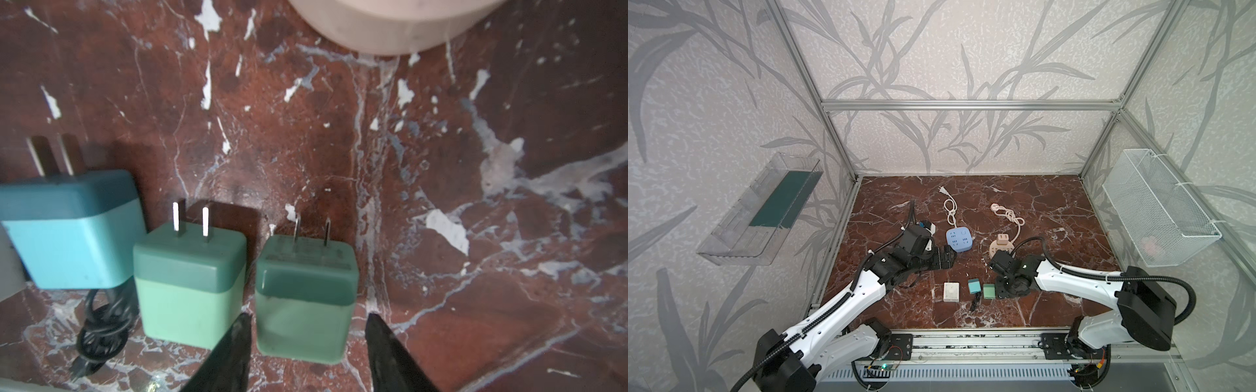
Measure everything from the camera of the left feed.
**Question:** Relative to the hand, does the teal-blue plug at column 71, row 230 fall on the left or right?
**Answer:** left

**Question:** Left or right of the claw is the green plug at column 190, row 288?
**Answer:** For the green plug at column 190, row 288, it's left.

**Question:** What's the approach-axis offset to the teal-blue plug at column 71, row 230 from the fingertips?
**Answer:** 1.1 centimeters or so.

